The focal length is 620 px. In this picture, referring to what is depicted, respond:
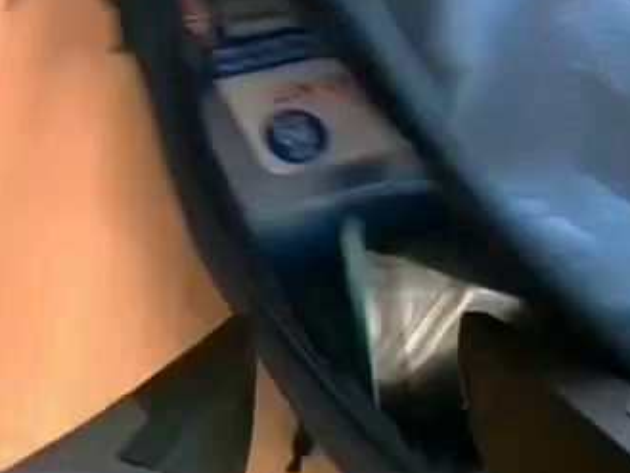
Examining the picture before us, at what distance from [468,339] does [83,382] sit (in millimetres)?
163

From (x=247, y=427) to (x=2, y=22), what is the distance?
0.773ft

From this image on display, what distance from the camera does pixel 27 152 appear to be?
242mm

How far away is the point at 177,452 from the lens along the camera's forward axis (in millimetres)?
60

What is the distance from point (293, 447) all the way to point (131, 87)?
164mm

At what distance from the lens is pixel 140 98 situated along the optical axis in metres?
0.266

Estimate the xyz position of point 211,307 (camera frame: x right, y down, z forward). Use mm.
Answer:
(-41, 28, 243)

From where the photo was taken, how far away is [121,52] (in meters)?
0.271

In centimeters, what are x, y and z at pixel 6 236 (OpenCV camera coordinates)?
(-11.5, 0.0, 22.9)

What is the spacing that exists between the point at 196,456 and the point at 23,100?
0.741 feet

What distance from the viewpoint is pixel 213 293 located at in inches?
9.68

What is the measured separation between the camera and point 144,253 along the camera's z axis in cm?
24.3

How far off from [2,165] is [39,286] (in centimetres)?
5.1

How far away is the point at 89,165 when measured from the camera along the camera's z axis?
0.815 feet

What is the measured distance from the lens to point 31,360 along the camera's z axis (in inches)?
8.55

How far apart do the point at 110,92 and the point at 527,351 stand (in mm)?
224

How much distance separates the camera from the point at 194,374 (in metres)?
0.079

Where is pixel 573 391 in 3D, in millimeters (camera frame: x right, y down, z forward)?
(31, 18, 74)
